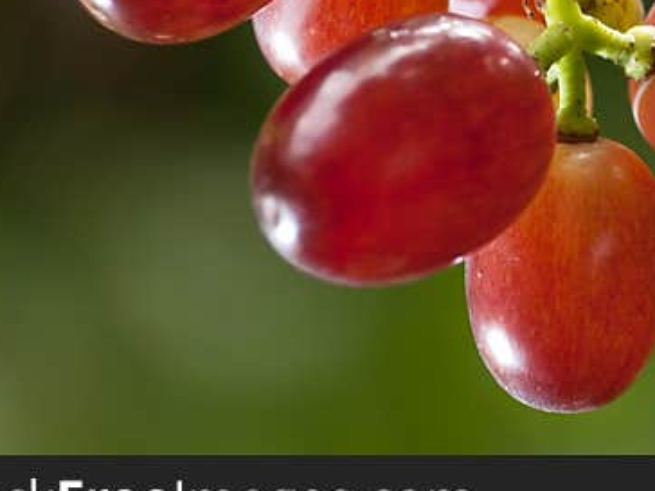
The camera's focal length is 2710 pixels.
<question>Measured side to side, is the grape located at (403, 151) larger than 3cm? (Y/N)</question>
<answer>N.</answer>
